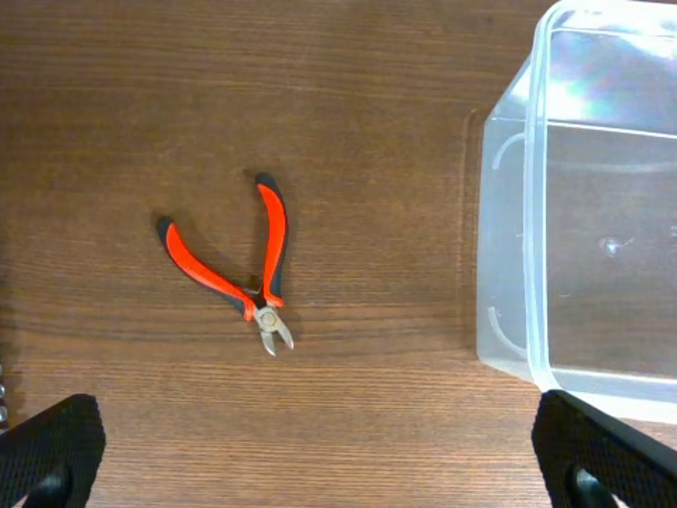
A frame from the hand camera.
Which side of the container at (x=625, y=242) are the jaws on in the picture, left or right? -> Left.
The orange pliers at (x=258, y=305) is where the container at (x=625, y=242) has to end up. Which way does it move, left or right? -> Left.
